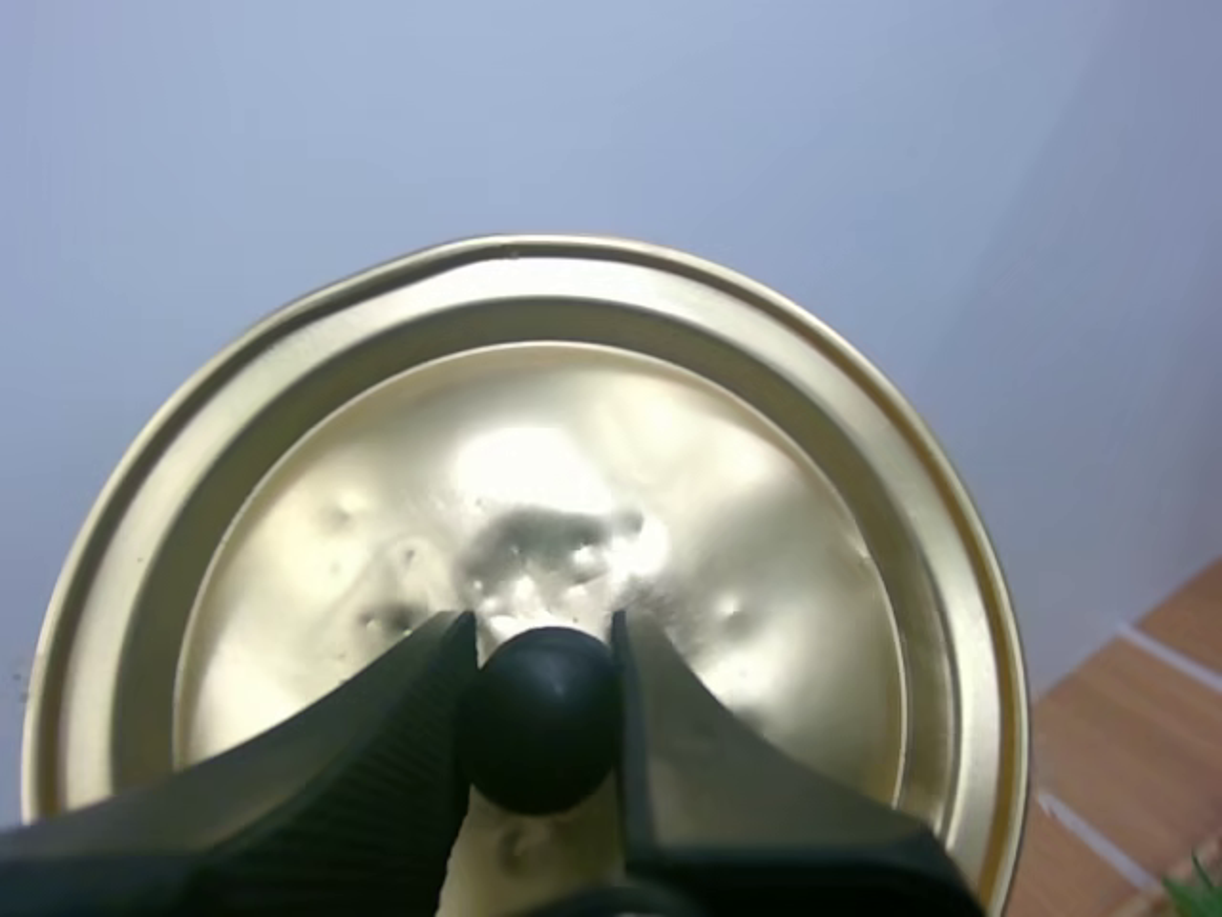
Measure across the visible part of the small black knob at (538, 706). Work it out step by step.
Actual size ≈ 2.9 cm
Endpoints: (538, 629), (538, 814)
Apparent size = 814 - 629 = 185 px
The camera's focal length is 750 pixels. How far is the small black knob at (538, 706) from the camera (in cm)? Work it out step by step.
Depth = focal length · actual size / apparent size = 750 · 2.9 / 185 = 11.8 cm
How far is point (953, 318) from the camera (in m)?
0.437
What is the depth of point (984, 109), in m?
0.390
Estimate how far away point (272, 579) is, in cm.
14.7
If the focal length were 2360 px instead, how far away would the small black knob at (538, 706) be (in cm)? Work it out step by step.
Depth = focal length · actual size / apparent size = 2360 · 2.9 / 185 = 37.0 cm
